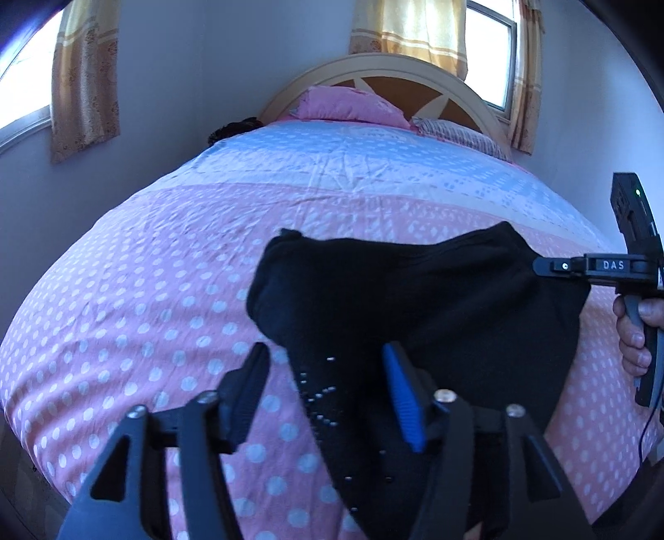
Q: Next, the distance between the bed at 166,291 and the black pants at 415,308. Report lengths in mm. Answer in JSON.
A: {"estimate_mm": 177}
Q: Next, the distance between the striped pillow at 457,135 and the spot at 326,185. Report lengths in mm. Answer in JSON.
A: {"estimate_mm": 1381}
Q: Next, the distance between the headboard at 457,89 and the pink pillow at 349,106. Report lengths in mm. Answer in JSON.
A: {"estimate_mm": 918}
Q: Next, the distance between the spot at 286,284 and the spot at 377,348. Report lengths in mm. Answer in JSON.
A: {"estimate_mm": 51}
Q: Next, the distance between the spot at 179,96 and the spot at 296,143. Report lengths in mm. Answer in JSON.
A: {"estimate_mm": 1319}
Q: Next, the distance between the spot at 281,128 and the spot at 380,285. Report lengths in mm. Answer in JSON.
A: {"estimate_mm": 1006}
